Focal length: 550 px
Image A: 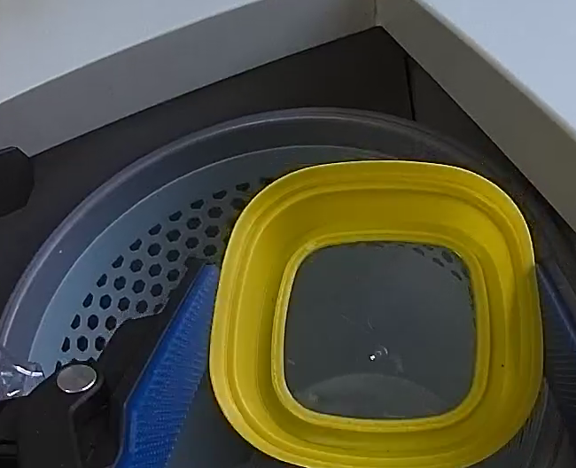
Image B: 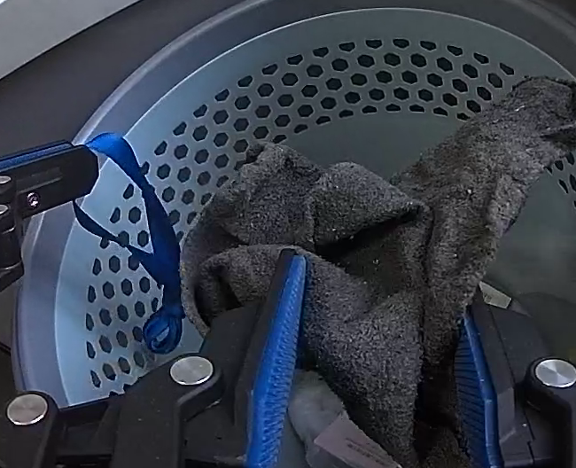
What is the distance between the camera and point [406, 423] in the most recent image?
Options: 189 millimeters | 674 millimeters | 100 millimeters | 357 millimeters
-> 100 millimeters
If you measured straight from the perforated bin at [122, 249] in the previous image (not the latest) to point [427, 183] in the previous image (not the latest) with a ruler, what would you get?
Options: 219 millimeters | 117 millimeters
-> 219 millimeters
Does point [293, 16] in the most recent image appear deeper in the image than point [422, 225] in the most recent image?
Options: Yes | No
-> Yes
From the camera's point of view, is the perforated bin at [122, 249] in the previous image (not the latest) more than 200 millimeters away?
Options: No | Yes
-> Yes
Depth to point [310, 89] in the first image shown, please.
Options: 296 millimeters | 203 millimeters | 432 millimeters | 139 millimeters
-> 296 millimeters
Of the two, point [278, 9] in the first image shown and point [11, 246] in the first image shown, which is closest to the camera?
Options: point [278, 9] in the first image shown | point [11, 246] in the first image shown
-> point [278, 9] in the first image shown
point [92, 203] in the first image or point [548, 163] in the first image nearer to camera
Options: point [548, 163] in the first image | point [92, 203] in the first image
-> point [548, 163] in the first image
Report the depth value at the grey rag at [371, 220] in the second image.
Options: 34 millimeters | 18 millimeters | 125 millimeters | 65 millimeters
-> 125 millimeters
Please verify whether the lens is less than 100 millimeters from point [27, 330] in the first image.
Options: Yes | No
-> No
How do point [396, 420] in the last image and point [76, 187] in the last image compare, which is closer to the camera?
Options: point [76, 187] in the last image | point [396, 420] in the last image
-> point [396, 420] in the last image
